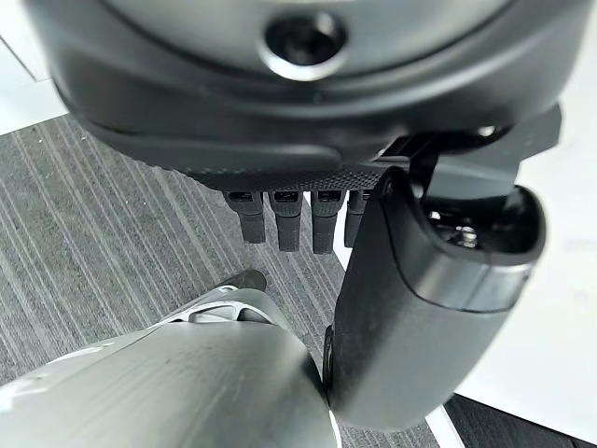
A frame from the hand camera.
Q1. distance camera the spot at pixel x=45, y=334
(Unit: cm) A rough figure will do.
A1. Around 51 cm.

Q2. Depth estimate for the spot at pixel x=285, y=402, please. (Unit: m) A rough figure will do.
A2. Estimated at 0.08 m.

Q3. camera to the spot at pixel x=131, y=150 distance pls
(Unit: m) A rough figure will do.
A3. I'd estimate 0.06 m.

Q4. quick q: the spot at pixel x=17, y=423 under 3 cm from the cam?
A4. No.

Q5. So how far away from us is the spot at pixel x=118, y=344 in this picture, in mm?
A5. Looks like 96 mm.

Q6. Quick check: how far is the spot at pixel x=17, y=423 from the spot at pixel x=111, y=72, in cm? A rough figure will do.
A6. My estimate is 8 cm.

